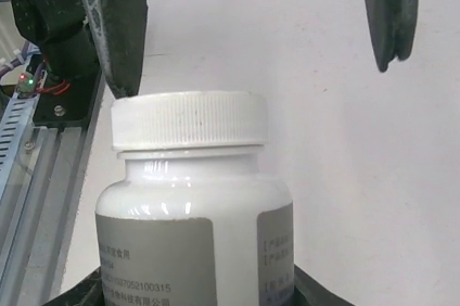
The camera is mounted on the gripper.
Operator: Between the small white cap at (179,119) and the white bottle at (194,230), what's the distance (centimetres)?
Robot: 2.3
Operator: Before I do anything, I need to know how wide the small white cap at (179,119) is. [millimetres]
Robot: 11
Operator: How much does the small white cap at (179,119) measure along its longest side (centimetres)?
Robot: 3.5
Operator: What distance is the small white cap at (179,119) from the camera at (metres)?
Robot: 0.087
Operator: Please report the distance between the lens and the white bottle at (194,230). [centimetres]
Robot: 8.6
